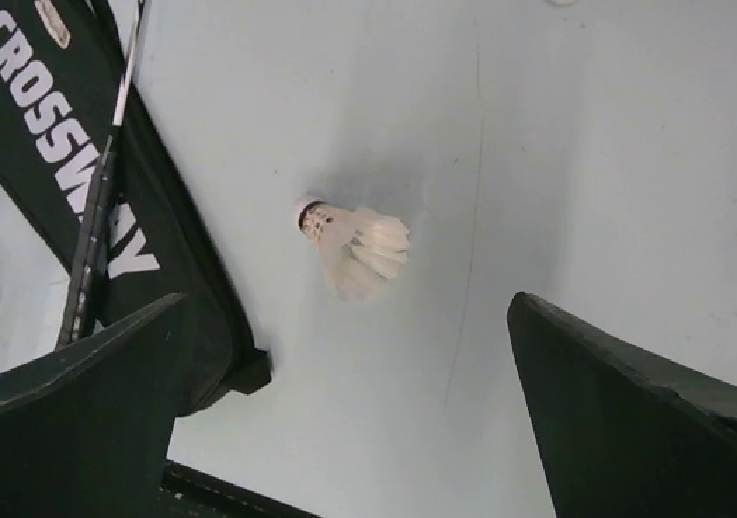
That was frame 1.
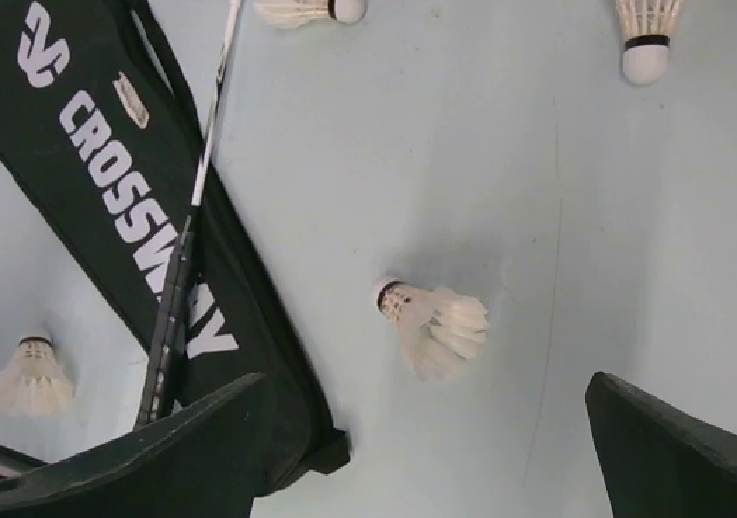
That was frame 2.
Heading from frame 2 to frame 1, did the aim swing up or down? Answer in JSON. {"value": "down"}
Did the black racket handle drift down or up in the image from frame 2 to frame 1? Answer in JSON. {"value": "up"}
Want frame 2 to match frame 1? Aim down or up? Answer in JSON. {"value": "down"}
